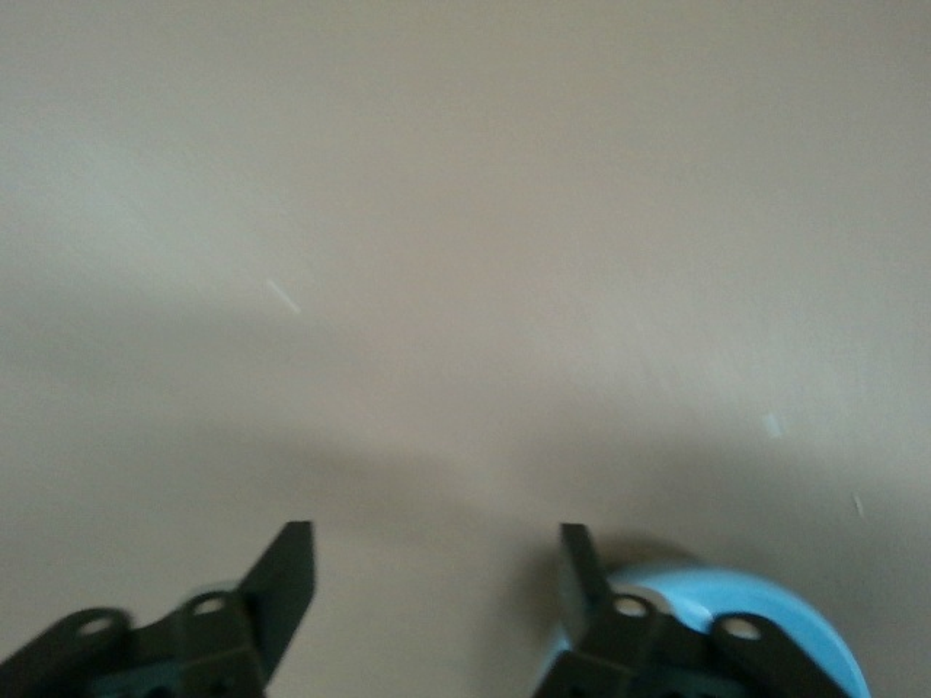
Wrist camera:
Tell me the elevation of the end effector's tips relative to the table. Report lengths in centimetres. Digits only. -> 9.0
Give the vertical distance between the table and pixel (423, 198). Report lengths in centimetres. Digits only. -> 0.0
